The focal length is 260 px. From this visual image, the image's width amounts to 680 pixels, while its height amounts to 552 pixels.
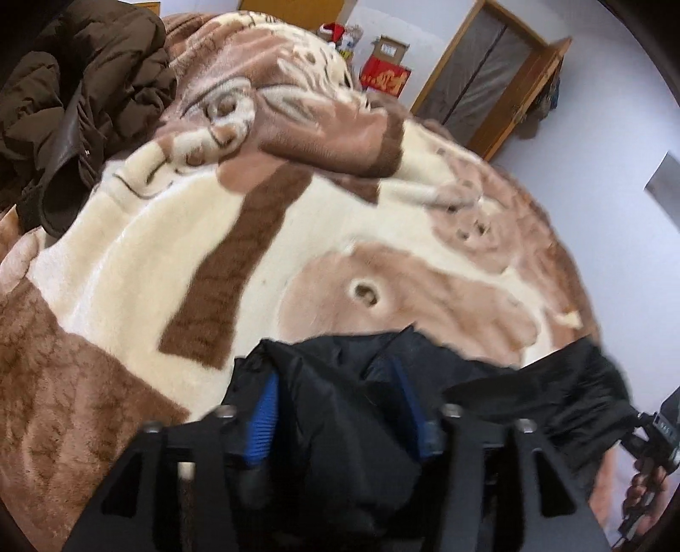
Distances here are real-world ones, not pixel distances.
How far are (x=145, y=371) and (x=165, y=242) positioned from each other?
14.3 centimetres

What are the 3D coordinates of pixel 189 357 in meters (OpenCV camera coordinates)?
(-0.131, 0.058, 0.202)

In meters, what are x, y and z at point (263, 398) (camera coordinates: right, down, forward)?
(-0.028, 0.041, 0.091)

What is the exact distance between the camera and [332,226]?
0.349 metres

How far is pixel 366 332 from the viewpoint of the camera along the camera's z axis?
0.941ft

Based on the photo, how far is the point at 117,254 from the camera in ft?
0.672

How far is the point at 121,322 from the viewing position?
0.602 ft

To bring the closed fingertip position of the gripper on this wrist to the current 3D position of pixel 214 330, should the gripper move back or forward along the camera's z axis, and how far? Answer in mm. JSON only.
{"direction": "forward", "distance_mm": 95}

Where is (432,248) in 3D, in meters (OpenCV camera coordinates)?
(0.164, -0.074, 0.421)

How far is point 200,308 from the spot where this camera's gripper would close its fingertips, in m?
0.167

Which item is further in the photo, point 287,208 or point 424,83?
point 424,83

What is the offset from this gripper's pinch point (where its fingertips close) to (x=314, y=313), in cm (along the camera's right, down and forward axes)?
(-2.2, -1.2, 14.7)

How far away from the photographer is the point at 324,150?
1.349ft

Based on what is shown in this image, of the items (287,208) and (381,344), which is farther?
(287,208)

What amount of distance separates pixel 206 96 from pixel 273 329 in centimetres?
43.2

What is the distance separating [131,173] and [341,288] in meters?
0.318

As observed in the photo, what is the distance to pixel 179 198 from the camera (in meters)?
0.272

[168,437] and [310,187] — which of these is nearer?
[168,437]

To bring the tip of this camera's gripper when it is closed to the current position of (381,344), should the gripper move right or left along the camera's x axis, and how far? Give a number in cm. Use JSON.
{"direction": "right", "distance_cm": 4.5}

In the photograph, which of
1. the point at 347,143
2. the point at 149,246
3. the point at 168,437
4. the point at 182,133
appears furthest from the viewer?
the point at 347,143

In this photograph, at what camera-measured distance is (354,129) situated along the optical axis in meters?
0.441

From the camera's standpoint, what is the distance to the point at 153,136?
31.4 centimetres

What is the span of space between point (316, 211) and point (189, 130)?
24.3 cm

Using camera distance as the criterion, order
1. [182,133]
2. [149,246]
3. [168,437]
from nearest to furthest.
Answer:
[168,437] < [149,246] < [182,133]

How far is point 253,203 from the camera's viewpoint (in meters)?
0.321

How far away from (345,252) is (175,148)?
29.5cm

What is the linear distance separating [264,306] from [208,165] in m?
0.259
